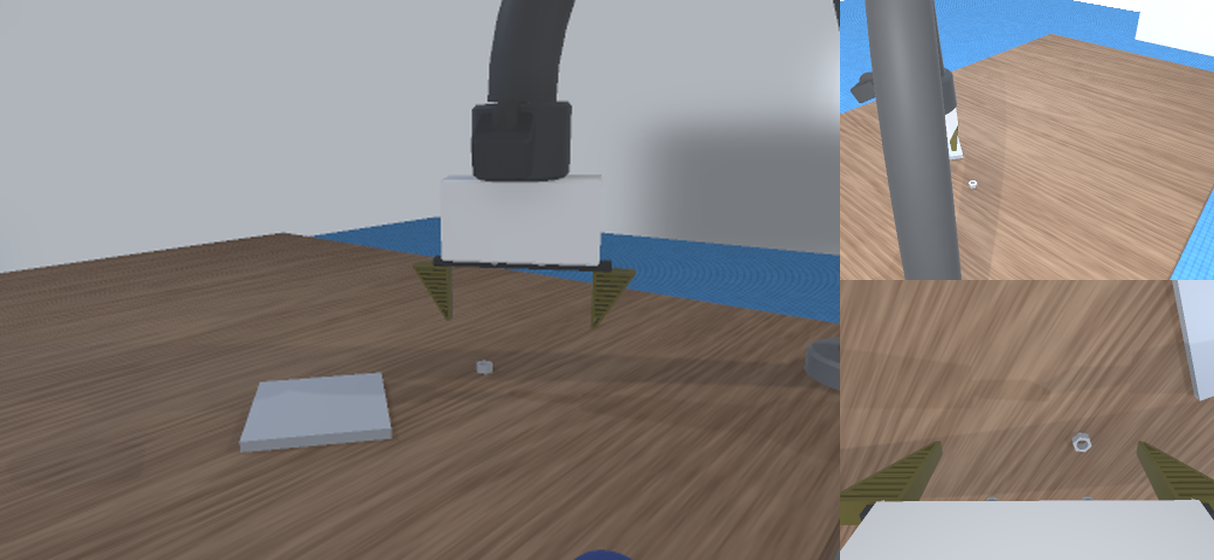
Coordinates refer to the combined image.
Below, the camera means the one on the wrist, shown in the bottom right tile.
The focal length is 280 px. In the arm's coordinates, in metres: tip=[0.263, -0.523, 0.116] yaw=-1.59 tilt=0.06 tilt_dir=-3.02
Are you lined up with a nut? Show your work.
Nut: at (1082, 446)
Going straight down, the gripper lands at: (1039, 399)
Offset right in the picture ≈ 0.033 m
Offset up in the picture ≈ -0.039 m
Picture right, in the arm's axes = (cos(yaw), sin(yaw)) = (cos(-1.59), sin(-1.59)) = (-0.019, -1.000)
Picture up, in the arm's axes = (-sin(yaw), cos(yaw)) = (1.000, -0.019)
Move = offset right × picture right + offset up × picture up = 0.033 × (-0.019, -1.000) + (-0.039) × (1.000, -0.019) = (-0.040, -0.032) m
Goal = tip + move = (0.263, -0.523) + (-0.040, -0.032) = (0.223, -0.555) m
Length of the move = √((-0.040)² + (-0.032)²) = 0.051 m
Lined up (within 0.02 m)? 0.051 ≥ 0.02, so no
